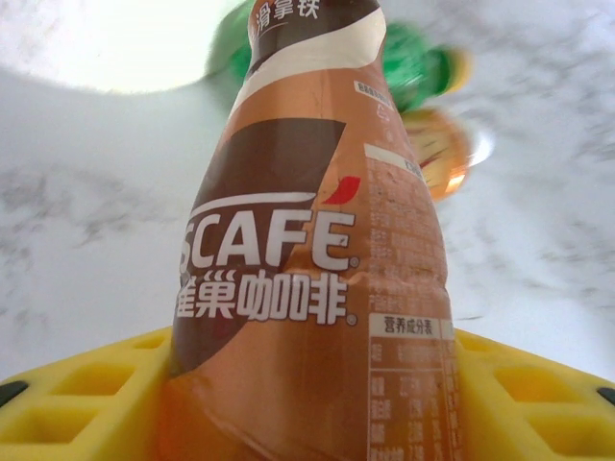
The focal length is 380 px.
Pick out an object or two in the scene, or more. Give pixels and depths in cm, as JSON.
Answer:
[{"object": "brown bottle", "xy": [318, 250], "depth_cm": 5.9}, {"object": "marble table", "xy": [86, 241], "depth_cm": 18.3}]

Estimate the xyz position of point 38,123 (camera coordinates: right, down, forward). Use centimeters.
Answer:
(-13.7, -5.4, 19.1)

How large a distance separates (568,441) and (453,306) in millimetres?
190

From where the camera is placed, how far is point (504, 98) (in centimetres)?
32.6

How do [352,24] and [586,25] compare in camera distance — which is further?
[586,25]

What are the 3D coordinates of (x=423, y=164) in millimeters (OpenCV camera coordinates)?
(61, -33, 195)

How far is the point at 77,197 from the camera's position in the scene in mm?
187

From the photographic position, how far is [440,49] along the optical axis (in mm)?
253

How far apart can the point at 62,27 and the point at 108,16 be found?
21mm

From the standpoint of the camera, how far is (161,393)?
7.3cm

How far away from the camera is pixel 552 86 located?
0.356m

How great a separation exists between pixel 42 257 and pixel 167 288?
5.8 cm

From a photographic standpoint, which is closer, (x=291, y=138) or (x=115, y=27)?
(x=291, y=138)

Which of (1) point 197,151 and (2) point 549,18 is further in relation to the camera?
(2) point 549,18

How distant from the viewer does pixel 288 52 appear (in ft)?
0.263

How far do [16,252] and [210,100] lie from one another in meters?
0.130

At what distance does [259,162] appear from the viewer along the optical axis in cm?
6.6

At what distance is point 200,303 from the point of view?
64 mm
